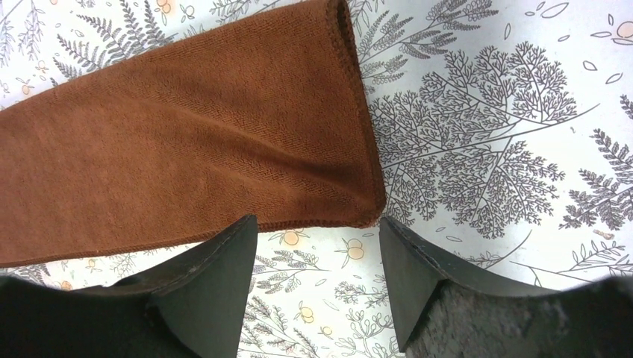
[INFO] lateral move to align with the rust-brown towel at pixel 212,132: Left: 8 centimeters
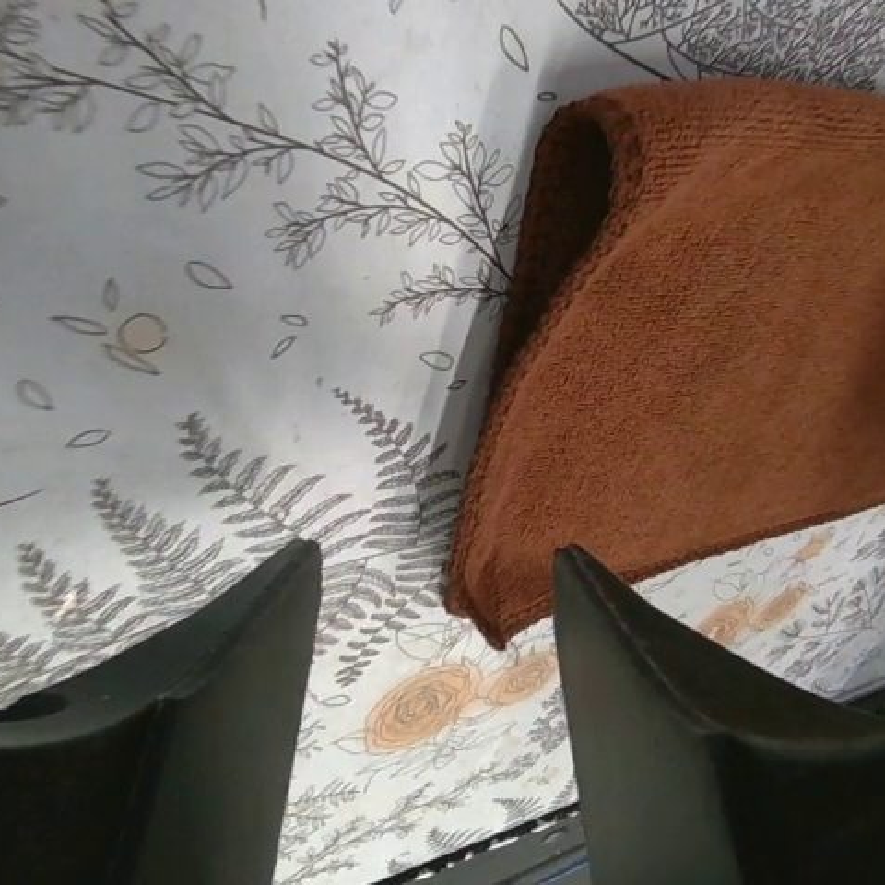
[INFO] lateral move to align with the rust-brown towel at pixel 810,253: Right: 9 centimeters
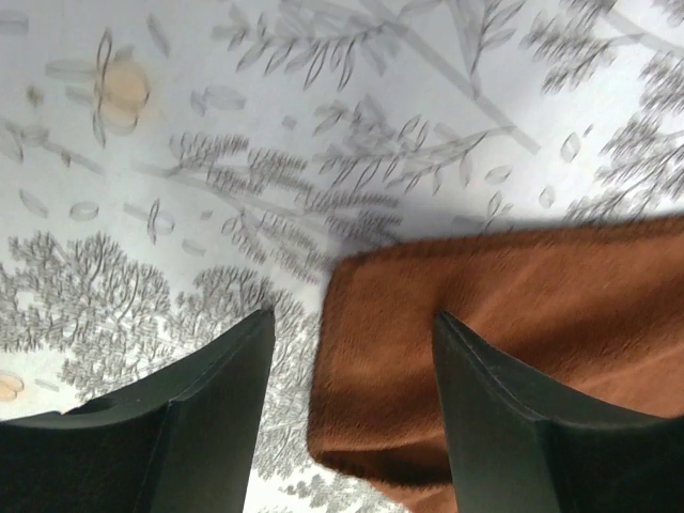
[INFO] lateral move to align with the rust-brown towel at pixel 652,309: Right: 10 centimeters
